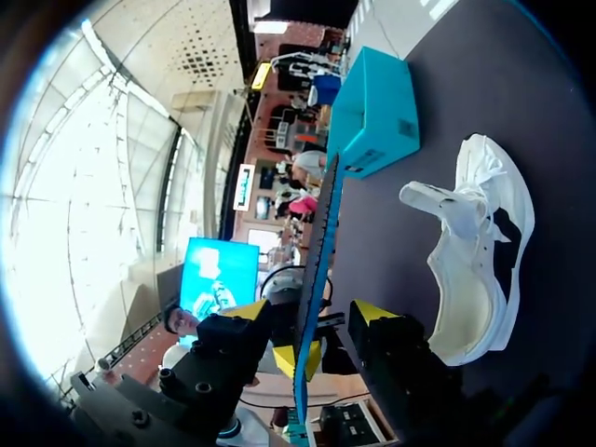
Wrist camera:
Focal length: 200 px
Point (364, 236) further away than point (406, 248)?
yes

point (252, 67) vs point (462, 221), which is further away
point (252, 67)

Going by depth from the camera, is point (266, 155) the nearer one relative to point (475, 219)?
no

